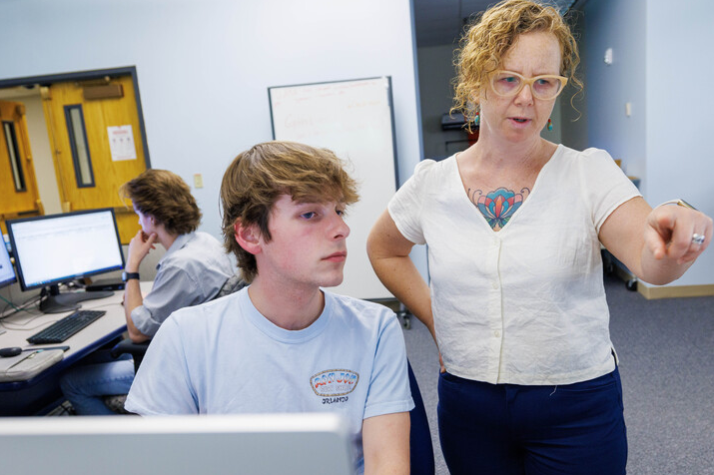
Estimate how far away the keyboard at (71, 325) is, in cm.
218.7
